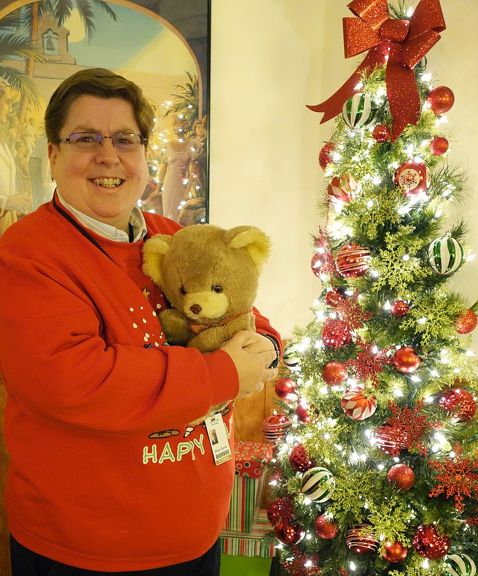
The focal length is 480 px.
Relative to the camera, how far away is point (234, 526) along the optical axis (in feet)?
6.48

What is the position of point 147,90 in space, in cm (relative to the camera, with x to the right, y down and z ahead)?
(-40, -86, 208)

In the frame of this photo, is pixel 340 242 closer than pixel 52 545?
No

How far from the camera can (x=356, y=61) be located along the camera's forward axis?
2287 millimetres

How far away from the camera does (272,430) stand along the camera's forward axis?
1.79 meters

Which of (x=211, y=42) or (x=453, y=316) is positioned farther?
(x=211, y=42)

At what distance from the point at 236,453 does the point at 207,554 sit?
858mm

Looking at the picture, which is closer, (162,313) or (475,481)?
(162,313)

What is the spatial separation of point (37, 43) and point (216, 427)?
1628mm

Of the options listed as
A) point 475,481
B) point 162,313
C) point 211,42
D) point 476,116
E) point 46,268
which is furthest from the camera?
point 211,42

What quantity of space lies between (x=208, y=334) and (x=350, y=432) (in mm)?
690

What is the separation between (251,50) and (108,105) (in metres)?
1.51

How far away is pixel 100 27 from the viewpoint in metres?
1.95

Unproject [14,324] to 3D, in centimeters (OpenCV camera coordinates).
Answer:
(-40, 7, 86)

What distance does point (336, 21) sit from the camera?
7.80 ft

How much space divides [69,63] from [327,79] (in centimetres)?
127

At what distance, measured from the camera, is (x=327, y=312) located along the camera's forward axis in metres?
1.63

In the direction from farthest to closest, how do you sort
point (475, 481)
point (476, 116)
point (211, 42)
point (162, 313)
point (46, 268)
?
point (211, 42) > point (476, 116) > point (475, 481) > point (162, 313) > point (46, 268)

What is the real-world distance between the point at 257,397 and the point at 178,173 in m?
1.13

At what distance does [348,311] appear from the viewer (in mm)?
1479

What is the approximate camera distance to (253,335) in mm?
1106

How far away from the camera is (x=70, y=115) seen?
103 cm

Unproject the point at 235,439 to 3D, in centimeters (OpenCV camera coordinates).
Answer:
(-2, 76, 243)
